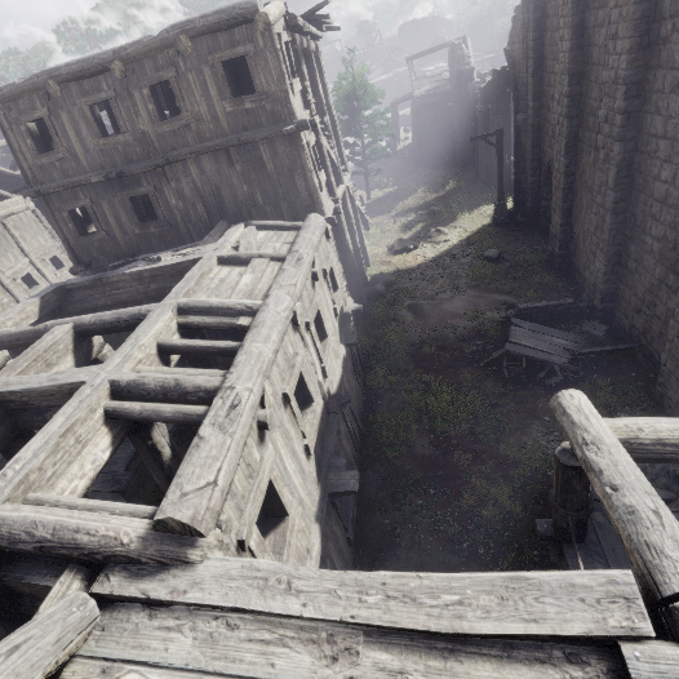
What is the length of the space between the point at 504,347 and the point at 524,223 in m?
10.8

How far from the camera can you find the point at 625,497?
3514 millimetres

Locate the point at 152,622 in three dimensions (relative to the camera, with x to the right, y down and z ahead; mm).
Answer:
(-1554, 2346, 3479)

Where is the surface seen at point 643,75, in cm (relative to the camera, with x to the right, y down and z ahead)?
(745, -650, 1014)

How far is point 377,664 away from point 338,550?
5.21 meters

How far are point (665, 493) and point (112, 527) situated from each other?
998 cm

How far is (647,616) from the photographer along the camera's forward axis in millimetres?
2757

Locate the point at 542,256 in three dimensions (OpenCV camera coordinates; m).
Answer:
(9.14, -3.79, 18.78)

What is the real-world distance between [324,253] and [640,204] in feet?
28.0

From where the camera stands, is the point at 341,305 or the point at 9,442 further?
the point at 341,305

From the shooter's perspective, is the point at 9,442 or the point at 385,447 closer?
the point at 9,442

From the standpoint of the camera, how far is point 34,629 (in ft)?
10.4

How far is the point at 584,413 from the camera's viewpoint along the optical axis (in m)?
4.55

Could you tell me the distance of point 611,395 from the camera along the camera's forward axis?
11691 mm

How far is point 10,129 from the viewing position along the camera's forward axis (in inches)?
490

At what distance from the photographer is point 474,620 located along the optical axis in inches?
116

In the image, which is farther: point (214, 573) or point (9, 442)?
point (9, 442)

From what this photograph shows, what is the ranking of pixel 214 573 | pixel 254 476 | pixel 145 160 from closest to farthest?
pixel 214 573 < pixel 254 476 < pixel 145 160

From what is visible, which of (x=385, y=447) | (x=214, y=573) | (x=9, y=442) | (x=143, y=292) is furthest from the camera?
(x=385, y=447)

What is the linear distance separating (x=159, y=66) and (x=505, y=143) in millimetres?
20911

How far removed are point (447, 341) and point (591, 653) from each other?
41.3ft

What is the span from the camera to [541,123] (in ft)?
61.4

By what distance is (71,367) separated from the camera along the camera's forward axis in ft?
25.1
